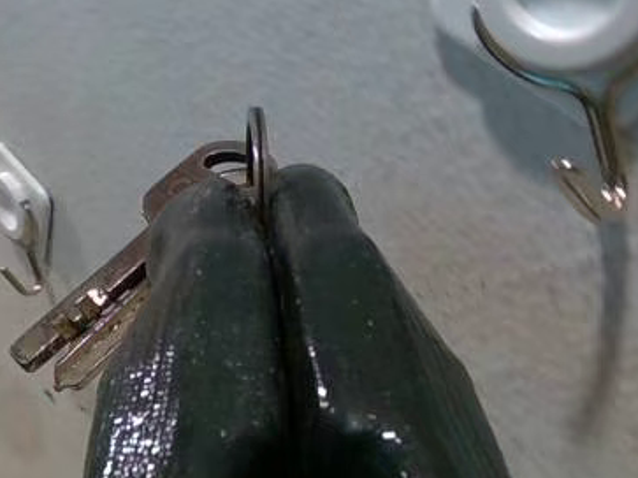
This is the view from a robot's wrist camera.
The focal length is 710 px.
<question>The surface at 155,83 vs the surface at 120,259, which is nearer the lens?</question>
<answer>surface at 120,259</answer>
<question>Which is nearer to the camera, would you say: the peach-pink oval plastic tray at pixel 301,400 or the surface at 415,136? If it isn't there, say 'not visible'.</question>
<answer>not visible</answer>
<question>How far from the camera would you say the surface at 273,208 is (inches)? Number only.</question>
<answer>3.6</answer>
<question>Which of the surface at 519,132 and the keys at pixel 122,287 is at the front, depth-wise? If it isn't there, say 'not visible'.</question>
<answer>keys at pixel 122,287</answer>
